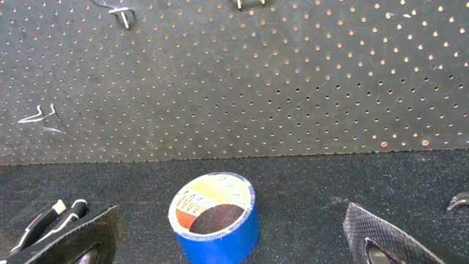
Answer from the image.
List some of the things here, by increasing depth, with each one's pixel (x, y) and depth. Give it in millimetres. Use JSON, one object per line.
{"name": "blue tape roll", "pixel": [233, 244], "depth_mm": 216}
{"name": "black pegboard", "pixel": [187, 78], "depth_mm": 339}

